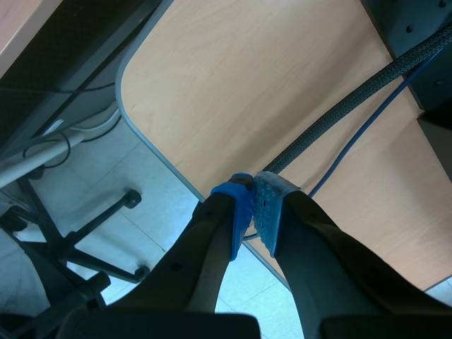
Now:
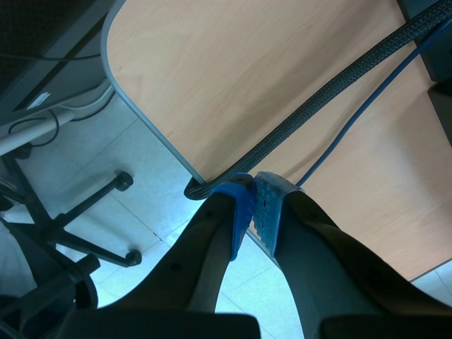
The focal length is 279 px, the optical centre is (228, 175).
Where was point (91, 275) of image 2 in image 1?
[102, 292]
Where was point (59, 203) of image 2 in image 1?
[70, 221]
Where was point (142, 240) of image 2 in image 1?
[151, 256]
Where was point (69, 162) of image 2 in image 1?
[79, 181]
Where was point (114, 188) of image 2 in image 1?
[123, 206]
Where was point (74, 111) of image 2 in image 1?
[84, 132]
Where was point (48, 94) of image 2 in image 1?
[62, 120]
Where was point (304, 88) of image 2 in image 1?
[301, 119]
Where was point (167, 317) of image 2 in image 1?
on the gripper
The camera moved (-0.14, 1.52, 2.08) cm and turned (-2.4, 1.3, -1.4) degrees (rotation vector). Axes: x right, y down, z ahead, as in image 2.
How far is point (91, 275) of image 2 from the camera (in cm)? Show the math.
In image 1: (102, 292)
Lens distortion: small
With the camera's turn undone = (102, 292) rotated by (2.4, -1.3, 1.4) degrees = (94, 276)
Parallax in x = 94 - 91 = 3 px, too small to triangulate
Estimated depth ≈ 127.7 cm
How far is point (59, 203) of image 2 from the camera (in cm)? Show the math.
In image 1: (70, 221)
Lens distortion: small
With the camera's turn undone = (70, 221) rotated by (2.4, -1.3, 1.4) degrees = (62, 206)
Parallax in x = 62 - 59 = 3 px, too small to triangulate
Estimated depth ≈ 113.9 cm
